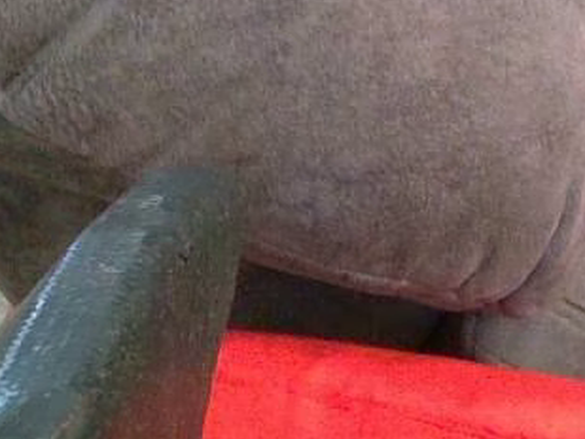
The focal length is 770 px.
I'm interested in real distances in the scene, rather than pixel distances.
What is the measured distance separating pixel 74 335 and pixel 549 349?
0.938 feet

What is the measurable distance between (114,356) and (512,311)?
21.3 cm

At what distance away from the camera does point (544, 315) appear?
1.037ft

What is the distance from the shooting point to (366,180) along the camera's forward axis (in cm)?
20.6

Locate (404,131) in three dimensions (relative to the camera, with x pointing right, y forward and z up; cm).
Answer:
(3.0, 20.1, 2.3)

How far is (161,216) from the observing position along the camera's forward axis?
3.33 inches

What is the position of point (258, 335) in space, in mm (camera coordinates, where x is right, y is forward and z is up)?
(-10, 257, -37)

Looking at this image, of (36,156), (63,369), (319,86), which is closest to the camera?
(63,369)

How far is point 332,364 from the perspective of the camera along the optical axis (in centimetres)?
24.0

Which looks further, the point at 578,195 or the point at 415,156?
the point at 578,195

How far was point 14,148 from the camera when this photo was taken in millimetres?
217

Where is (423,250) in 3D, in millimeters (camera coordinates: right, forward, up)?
(38, 223, -9)

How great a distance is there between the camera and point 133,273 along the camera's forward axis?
75 mm

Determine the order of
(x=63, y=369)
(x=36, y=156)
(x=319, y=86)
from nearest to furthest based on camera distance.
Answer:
(x=63, y=369)
(x=319, y=86)
(x=36, y=156)

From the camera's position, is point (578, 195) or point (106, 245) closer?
point (106, 245)

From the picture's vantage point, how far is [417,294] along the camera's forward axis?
24.1 centimetres

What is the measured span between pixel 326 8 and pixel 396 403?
0.380 feet

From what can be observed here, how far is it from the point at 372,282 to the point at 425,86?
6.6 centimetres

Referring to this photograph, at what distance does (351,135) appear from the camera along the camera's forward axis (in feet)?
0.655

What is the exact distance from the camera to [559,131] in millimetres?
220

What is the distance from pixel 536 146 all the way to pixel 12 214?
0.711 ft
